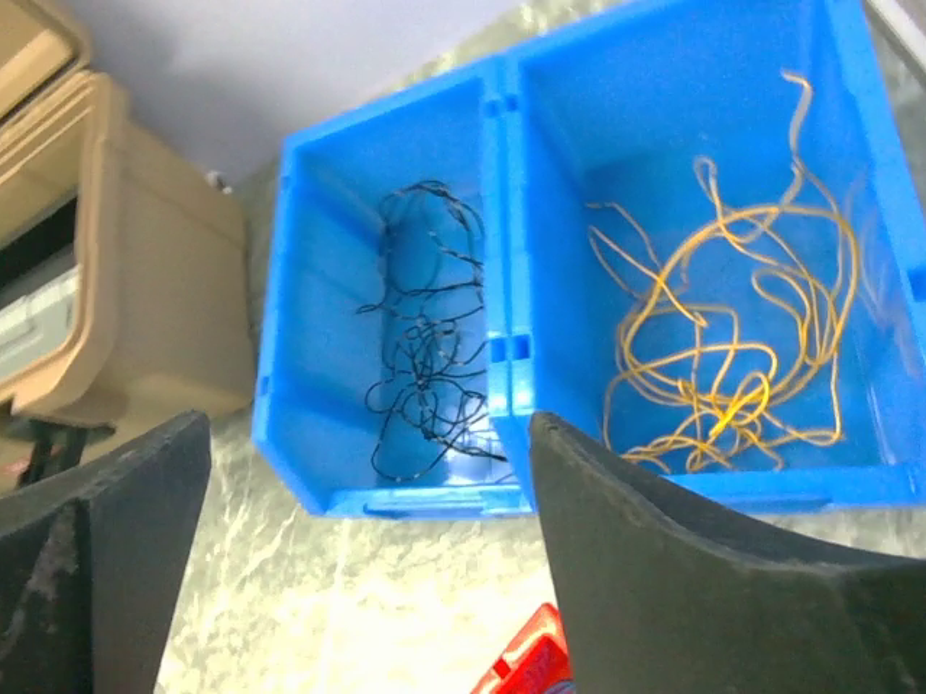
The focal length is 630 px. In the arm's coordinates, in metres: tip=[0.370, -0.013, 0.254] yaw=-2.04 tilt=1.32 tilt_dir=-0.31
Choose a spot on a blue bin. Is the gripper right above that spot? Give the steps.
Blue bin: at (646, 90)
Spot straight below the gripper: (616, 529)
Error right in the picture ≈ 0.062 m
Error up in the picture ≈ 0.220 m
Picture right, in the arm's axes = (cos(yaw), sin(yaw)) = (cos(-2.04), sin(-2.04)) = (-0.452, -0.892)
Picture up, in the arm's axes = (-sin(yaw), cos(yaw)) = (0.892, -0.452)
Move = error right × picture right + error up × picture up = 0.062 × (-0.452, -0.892) + 0.220 × (0.892, -0.452) = (0.168, -0.155) m
New position = tip + move = (0.370, -0.013) + (0.168, -0.155) = (0.538, -0.168) m
Length of the move = √(0.168² + (-0.155)²) = 0.229 m
Lined up (within 0.02 m)? 0.229 ≥ 0.02, so no
